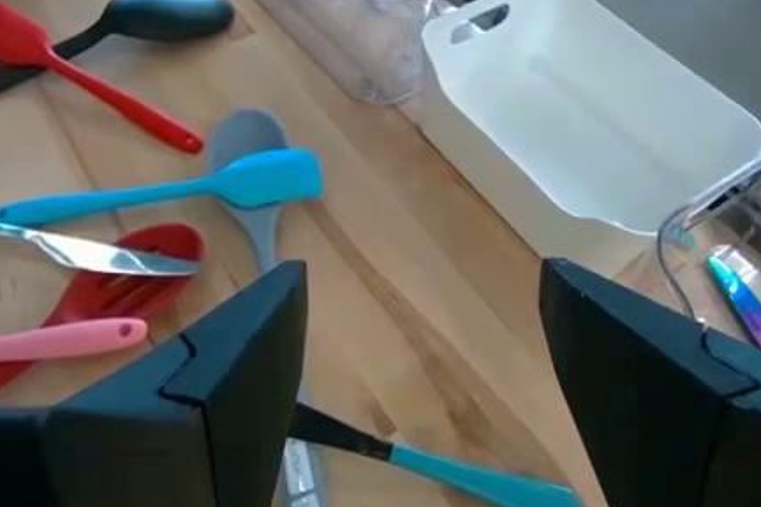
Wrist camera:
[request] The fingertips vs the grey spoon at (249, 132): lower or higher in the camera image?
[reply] Lower.
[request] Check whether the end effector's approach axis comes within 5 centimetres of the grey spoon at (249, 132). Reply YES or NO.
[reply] NO.
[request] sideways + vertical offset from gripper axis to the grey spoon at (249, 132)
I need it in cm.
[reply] 9.9 left / 4.3 down
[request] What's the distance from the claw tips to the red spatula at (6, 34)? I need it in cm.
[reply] 44.0
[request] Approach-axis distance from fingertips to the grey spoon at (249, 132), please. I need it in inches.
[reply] 10.9
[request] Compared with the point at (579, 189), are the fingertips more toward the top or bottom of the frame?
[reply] Bottom.
